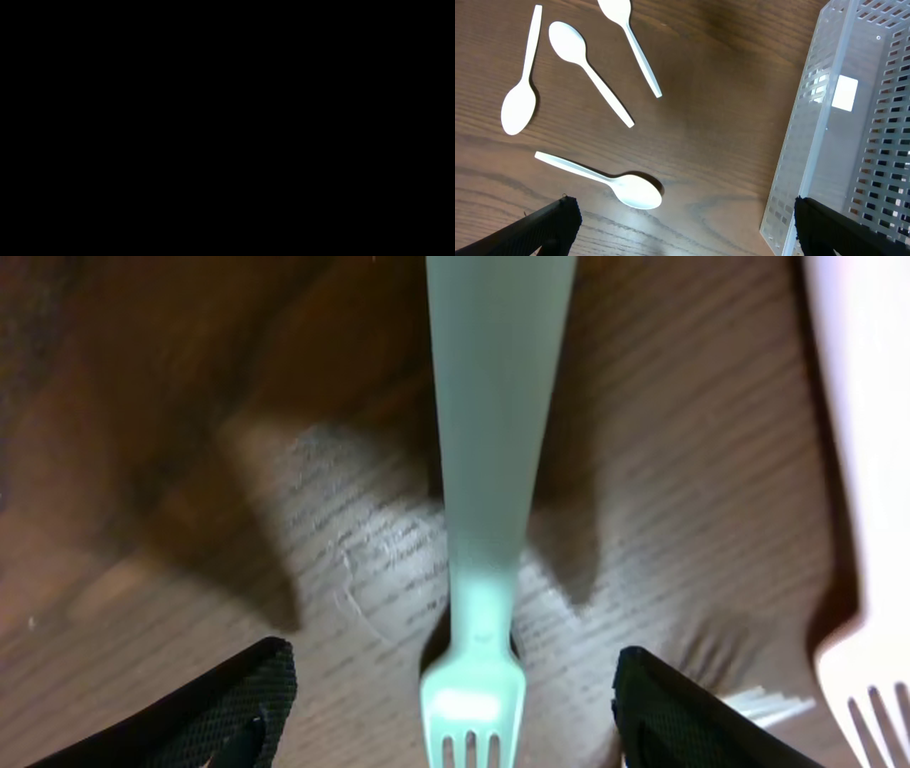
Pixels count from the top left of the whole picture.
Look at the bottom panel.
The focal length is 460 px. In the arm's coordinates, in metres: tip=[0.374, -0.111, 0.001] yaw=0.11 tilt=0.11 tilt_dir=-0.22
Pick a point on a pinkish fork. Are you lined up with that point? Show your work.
Pinkish fork: at (854, 470)
Where the gripper would land: (445, 647)
Error right in the picture: about 0.082 m
Error up in the picture: about 0.040 m
Picture right, in the arm's axes = (cos(yaw), sin(yaw)) = (cos(0.11), sin(0.11)) = (0.994, 0.110)
Picture up, in the arm's axes = (-sin(yaw), cos(yaw)) = (-0.110, 0.994)
Move = error right * picture right + error up * picture up = 0.082 * (0.994, 0.110) + 0.040 * (-0.110, 0.994) = (0.077, 0.049) m
New position = tip + move = (0.374, -0.111) + (0.077, 0.049) = (0.451, -0.062) m
Distance to move = sqrt(0.077^2 + 0.049^2) = 0.091 m
Lined up (within 0.02 m)? 0.091 >= 0.02, so no
